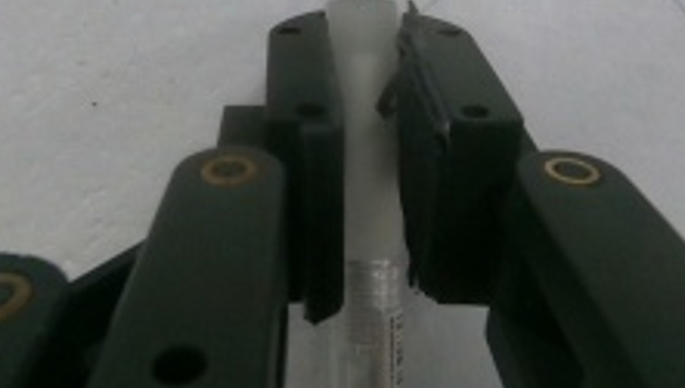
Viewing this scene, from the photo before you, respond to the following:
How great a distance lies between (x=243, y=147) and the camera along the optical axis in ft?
0.27

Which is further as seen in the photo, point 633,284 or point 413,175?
point 413,175

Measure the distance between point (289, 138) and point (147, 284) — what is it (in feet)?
0.09

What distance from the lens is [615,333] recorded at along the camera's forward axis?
5.9 cm

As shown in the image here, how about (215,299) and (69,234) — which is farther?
(69,234)

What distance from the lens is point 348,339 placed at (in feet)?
0.33

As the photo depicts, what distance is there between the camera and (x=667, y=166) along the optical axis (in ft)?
0.37

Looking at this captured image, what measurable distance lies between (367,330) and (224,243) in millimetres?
39

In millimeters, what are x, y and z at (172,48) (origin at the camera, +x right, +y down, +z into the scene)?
(-27, -23, 104)

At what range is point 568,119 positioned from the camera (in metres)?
0.11

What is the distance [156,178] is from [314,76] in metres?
0.04

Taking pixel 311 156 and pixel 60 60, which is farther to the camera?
pixel 60 60

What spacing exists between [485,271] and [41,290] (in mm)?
53

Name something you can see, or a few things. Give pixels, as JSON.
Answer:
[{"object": "clear pen", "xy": [364, 231]}]

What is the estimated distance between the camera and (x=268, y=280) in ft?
0.21

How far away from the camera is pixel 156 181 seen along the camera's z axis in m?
0.11

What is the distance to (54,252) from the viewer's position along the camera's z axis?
107 mm

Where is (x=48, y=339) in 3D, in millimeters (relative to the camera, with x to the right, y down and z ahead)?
(-26, 13, 60)
